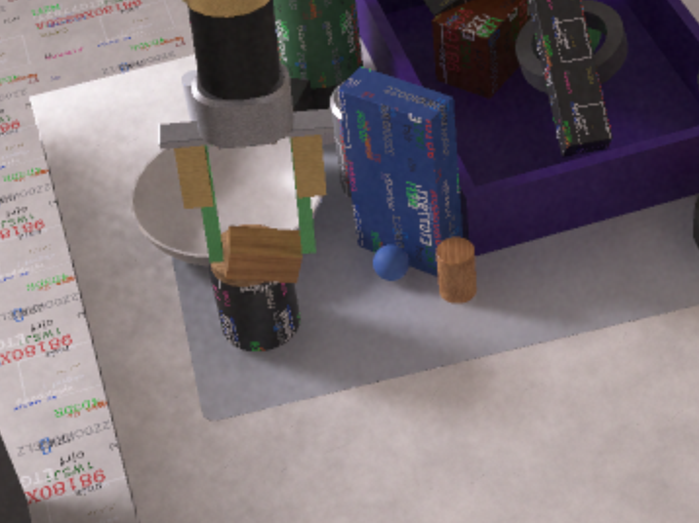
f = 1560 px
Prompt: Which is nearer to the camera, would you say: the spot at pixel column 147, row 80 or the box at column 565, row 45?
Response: The box at column 565, row 45 is closest.

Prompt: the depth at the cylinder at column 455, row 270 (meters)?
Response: That's 1.37 m.

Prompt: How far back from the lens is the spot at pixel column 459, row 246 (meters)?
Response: Maybe 1.38 m.

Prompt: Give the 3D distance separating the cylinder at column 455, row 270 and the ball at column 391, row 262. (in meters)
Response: 0.07 m

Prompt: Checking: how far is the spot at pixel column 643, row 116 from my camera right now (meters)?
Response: Maybe 1.55 m.

